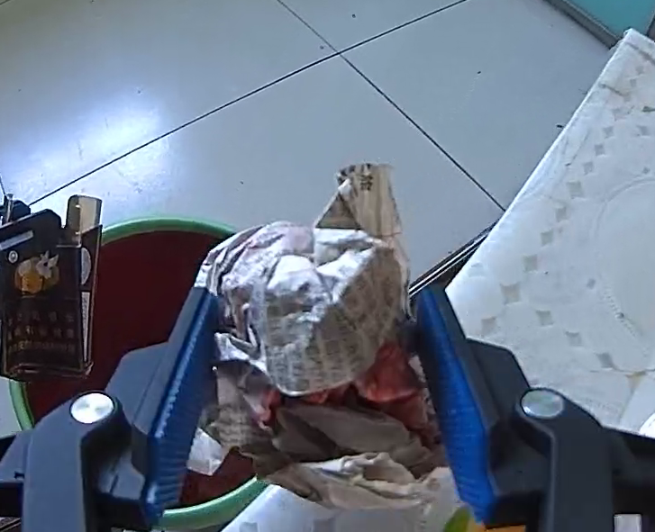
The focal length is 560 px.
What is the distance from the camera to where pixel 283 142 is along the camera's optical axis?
0.792m

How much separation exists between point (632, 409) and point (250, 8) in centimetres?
96.3

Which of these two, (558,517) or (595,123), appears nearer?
(558,517)

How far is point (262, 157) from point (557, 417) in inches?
28.99

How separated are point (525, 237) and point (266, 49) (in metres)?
0.785

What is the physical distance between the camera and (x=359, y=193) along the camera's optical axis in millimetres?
120

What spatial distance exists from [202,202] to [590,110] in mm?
580

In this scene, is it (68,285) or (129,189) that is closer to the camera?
(68,285)

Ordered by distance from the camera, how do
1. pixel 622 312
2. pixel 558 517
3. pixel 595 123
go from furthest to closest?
pixel 595 123 > pixel 622 312 > pixel 558 517

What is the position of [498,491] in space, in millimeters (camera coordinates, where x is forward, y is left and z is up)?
(69, -23, -32)

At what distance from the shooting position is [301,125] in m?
0.808

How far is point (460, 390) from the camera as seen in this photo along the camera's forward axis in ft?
0.283

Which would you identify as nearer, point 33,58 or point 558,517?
point 558,517

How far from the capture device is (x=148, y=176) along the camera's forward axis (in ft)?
2.479

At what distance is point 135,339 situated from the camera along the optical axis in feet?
1.722

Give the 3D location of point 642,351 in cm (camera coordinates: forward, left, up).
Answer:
(18.8, -12.0, -3.8)

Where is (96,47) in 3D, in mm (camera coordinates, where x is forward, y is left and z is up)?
(884, 421, 382)

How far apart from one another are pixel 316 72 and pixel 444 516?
0.806 m

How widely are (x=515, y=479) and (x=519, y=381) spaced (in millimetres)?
21

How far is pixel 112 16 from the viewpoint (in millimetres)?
925

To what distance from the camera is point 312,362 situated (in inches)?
3.91

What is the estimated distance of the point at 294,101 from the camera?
2.731 feet

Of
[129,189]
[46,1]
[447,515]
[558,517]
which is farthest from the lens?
[46,1]
